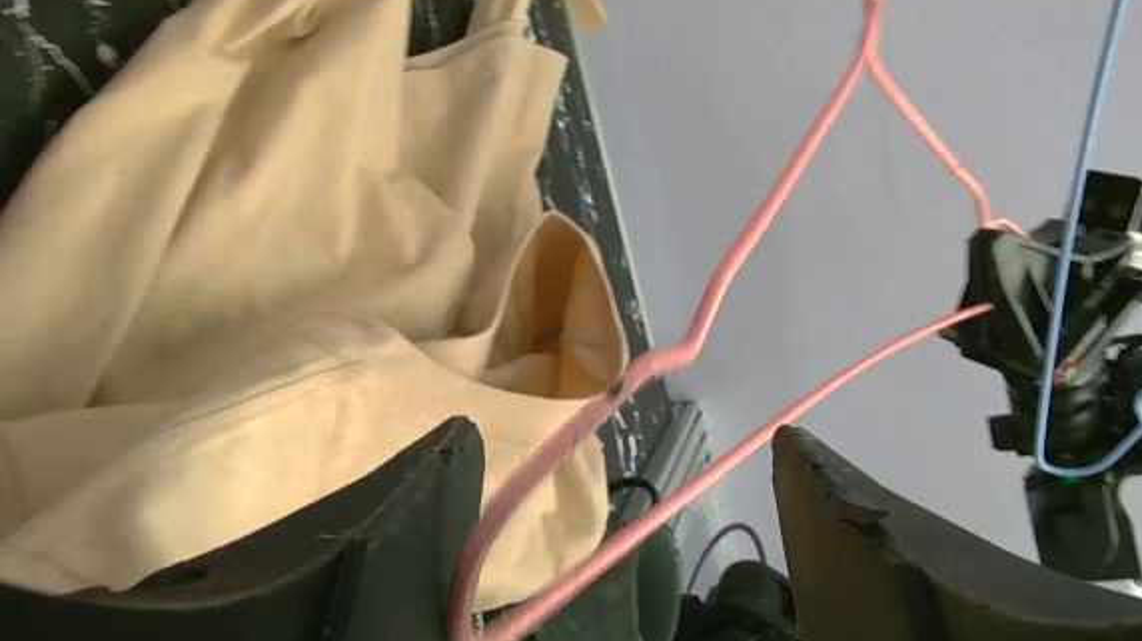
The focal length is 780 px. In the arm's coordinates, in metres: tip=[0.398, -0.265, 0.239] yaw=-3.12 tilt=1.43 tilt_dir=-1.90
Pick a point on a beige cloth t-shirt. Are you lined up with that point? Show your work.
Beige cloth t-shirt: pixel (286, 256)
Going straight down, the gripper lands at: (132, 470)
Offset right in the picture ≈ 0.092 m
Offset up in the picture ≈ 0.110 m
Picture right, in the arm's axes = (cos(yaw), sin(yaw)) = (cos(-3.12), sin(-3.12)) = (-1.000, -0.022)
Picture up, in the arm's axes = (-sin(yaw), cos(yaw)) = (0.022, -1.000)
Move = offset right × picture right + offset up × picture up = 0.092 × (-1.000, -0.022) + 0.110 × (0.022, -1.000) = (-0.090, -0.112) m
New position = tip + move = (0.398, -0.265) + (-0.090, -0.112) = (0.308, -0.377) m
Distance to move = √((-0.090)² + (-0.112)²) = 0.144 m
Lined up (within 0.02 m)? 0.144 ≥ 0.02, so no
